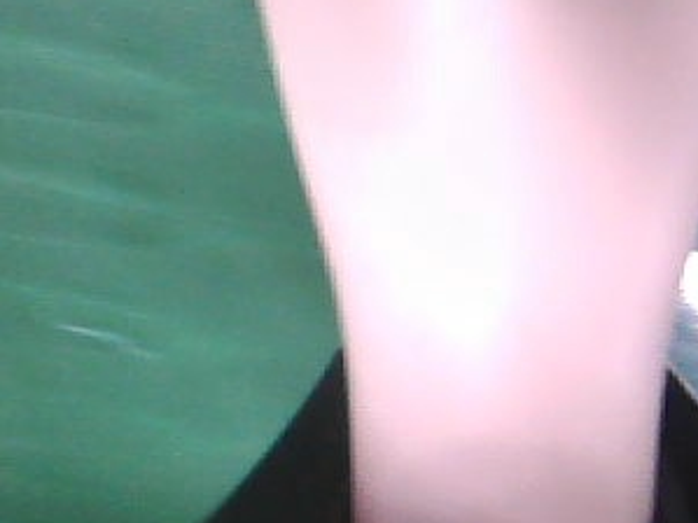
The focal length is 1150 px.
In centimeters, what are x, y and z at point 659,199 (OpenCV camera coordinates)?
(2.3, -0.5, 8.5)

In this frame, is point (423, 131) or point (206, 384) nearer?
point (423, 131)

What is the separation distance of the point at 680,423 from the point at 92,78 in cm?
10.1

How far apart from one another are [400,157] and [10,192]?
0.108 m

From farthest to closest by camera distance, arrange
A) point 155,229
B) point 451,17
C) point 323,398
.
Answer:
point 155,229 → point 323,398 → point 451,17

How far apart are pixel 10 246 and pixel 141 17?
0.045 metres

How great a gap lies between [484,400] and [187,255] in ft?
0.323

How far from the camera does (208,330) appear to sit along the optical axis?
18.6 cm

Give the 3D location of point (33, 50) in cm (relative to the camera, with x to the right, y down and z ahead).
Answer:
(-4.3, -3.0, 16.4)

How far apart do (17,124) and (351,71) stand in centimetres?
10.0

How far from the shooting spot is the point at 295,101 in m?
0.089

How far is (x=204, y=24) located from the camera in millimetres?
158

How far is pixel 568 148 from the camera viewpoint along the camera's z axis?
8.2 centimetres

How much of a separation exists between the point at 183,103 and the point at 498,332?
91mm

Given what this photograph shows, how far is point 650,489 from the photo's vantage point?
0.302ft

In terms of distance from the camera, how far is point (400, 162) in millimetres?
84

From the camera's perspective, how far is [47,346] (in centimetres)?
19.2

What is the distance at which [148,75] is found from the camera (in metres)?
0.164

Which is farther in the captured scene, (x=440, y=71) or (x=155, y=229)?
(x=155, y=229)

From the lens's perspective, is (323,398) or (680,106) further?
(323,398)

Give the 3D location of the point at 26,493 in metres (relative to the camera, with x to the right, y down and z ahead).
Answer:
(-0.054, 0.039, 0.210)

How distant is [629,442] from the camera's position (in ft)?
0.295

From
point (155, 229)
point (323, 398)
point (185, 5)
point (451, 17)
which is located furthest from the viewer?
point (155, 229)
